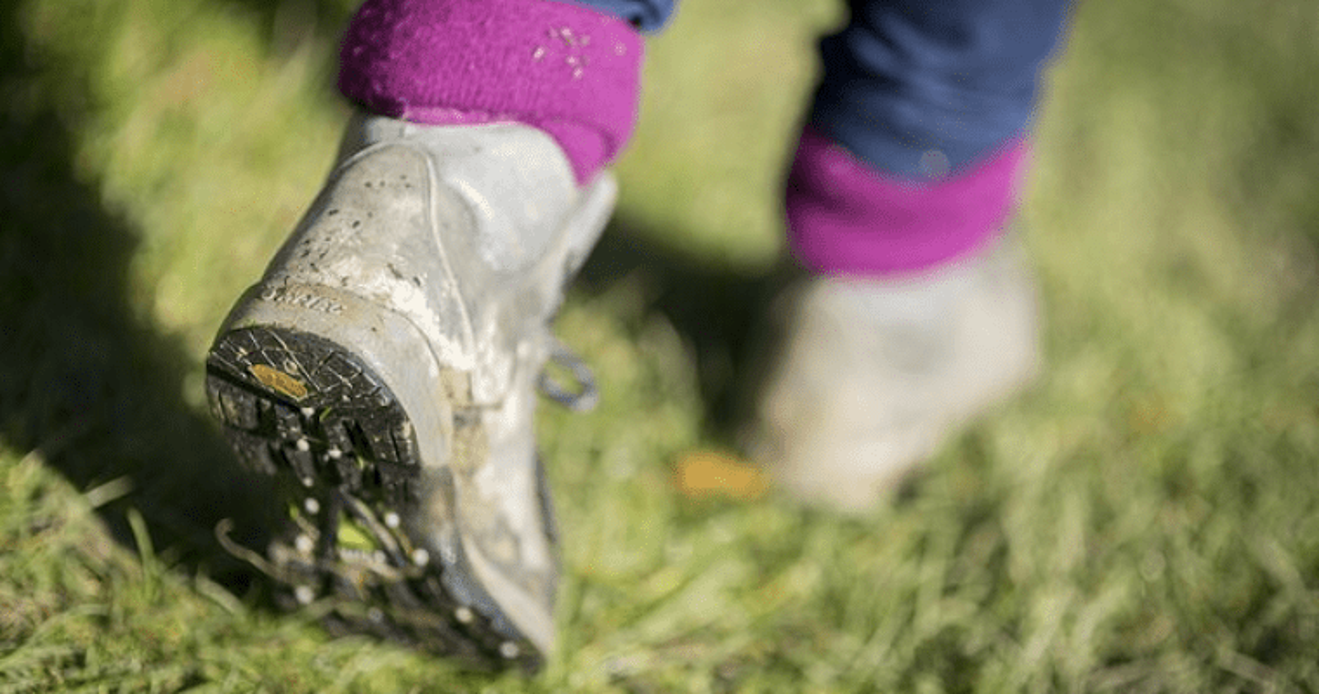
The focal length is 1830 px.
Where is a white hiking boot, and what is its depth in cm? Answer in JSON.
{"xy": [415, 382], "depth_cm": 68.8}
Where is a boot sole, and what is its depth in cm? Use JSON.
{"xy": [353, 498], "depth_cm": 73.5}
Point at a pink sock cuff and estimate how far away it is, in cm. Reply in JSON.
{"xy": [892, 210], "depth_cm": 92.2}
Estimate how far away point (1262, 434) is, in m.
1.07
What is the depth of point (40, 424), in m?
0.83
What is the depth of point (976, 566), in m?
0.94
